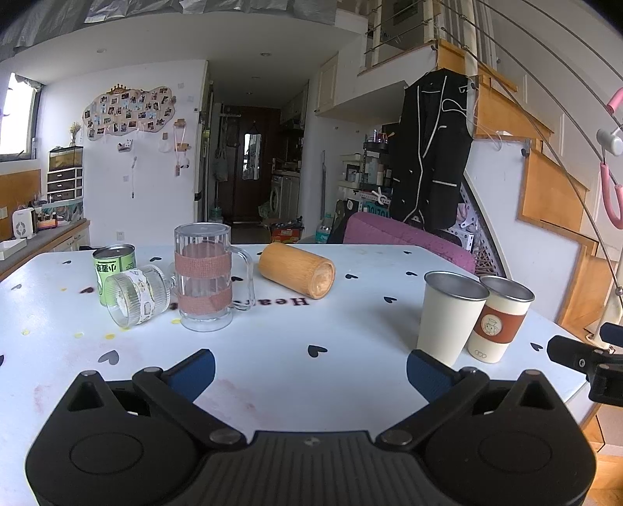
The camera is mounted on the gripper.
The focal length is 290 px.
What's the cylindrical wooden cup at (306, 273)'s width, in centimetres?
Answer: about 7 cm
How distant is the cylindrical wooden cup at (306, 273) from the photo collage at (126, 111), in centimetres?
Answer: about 261 cm
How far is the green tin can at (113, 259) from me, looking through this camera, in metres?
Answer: about 0.36 m
